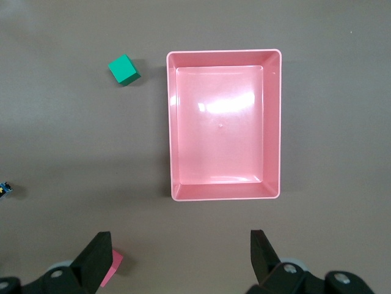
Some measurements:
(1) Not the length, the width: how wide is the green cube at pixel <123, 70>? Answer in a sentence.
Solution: The green cube at pixel <123, 70> has a width of 5.2 centimeters.
